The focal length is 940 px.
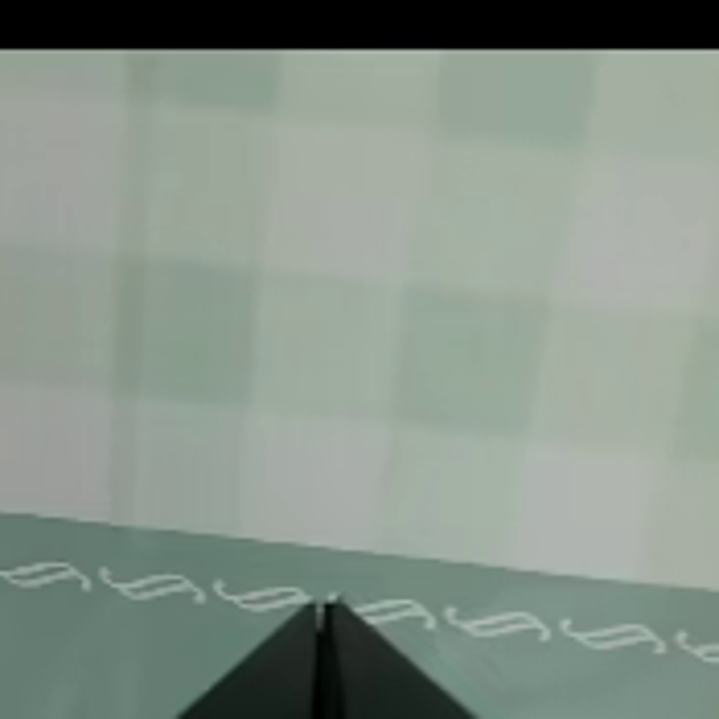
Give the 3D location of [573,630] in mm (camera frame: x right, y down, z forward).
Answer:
(69, 88, 302)

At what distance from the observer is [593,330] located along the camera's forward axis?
278 millimetres

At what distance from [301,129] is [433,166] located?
0.038m

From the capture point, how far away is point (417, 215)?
0.270 metres

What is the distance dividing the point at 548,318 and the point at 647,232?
35 mm

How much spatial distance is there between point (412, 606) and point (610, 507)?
6.9 cm

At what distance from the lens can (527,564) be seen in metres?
0.296

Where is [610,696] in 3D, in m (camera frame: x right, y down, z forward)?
(0.083, 0.111, 0.307)

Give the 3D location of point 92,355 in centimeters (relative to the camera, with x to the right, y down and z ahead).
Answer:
(-7.9, -0.1, 27.5)

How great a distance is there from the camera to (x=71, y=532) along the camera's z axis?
0.955ft

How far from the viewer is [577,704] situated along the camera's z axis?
1.010 feet

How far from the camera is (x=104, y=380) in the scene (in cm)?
27.7

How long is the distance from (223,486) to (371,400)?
0.053 metres

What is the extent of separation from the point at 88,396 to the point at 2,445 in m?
0.033

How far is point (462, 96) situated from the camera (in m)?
0.263

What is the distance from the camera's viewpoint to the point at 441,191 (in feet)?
0.882

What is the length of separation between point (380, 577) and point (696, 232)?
138mm

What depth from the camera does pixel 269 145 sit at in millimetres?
265
